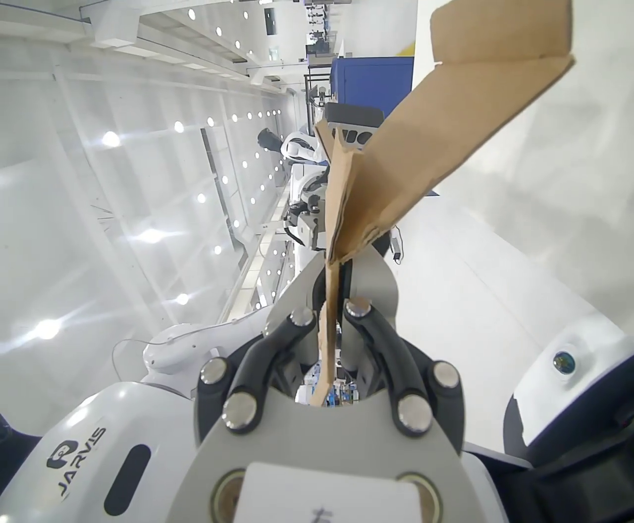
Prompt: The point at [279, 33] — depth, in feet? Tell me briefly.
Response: 19.2 ft or so.

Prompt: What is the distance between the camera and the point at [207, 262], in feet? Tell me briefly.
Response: I'd estimate 17.1 ft.

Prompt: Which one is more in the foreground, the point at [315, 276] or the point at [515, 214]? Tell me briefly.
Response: The point at [315, 276] is nearer the lens.

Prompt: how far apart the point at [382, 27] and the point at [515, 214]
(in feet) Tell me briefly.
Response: Roughly 11.8 ft in a straight line.

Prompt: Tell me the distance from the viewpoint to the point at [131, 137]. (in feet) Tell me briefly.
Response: Somewhere near 12.2 ft.

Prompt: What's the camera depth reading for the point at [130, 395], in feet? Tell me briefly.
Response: 1.0 ft.

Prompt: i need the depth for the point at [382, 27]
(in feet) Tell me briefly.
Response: The camera is 8.9 ft from the point at [382, 27].

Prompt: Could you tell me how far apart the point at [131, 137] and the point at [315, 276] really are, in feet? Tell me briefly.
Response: Approximately 17.3 ft.

